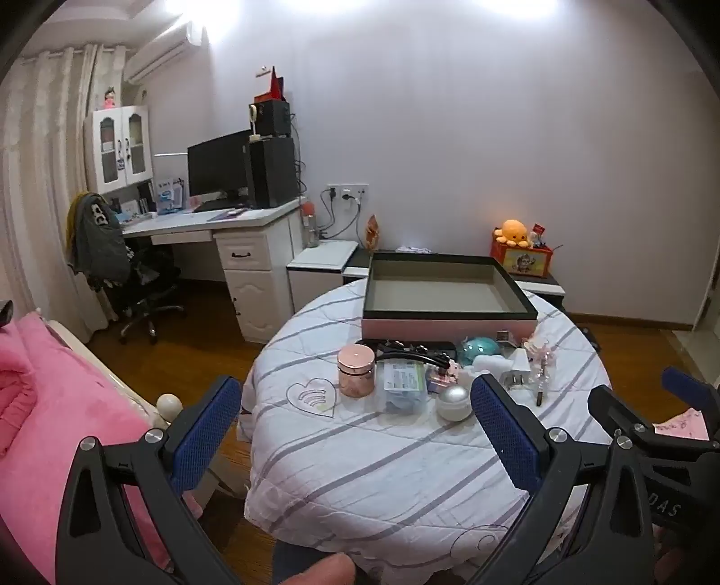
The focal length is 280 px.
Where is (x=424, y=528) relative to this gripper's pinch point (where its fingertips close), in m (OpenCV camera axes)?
(0.064, 0.176, 0.049)

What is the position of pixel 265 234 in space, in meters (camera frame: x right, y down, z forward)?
(-0.403, -0.283, 1.204)

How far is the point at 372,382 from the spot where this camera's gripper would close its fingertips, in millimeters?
216

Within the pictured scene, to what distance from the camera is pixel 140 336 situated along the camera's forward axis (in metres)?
1.581

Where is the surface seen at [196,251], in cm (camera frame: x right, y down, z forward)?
(-130.8, -37.3, 202.9)

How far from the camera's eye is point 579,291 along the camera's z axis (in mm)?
1451

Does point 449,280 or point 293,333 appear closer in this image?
point 293,333

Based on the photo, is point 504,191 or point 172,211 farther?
point 172,211

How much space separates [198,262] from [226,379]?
237.8 cm

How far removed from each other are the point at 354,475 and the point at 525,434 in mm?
225

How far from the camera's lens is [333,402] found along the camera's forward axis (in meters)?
0.324

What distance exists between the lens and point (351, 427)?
291 mm

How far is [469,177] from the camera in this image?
1347mm

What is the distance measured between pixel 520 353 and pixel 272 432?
1.178 ft

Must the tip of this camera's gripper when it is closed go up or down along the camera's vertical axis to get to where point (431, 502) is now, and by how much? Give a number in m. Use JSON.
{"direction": "down", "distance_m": 0.161}

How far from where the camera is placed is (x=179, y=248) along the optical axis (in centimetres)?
205.1

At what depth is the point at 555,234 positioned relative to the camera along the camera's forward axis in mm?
1347

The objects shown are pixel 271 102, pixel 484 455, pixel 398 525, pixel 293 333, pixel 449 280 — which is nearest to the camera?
pixel 398 525

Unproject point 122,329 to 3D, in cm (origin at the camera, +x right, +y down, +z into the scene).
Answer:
(-170.4, 24.3, 150.1)

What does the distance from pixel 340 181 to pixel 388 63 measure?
0.781 m

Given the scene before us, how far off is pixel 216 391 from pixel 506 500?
27.7cm

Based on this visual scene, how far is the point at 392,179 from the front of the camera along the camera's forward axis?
1.460 meters

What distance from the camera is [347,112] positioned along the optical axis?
1.315 metres

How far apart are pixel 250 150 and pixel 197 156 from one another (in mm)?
596

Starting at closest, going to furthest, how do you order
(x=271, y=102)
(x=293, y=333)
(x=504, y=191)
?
(x=293, y=333)
(x=271, y=102)
(x=504, y=191)

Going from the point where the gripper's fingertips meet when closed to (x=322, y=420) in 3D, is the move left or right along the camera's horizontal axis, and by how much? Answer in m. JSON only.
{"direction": "left", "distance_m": 0.036}
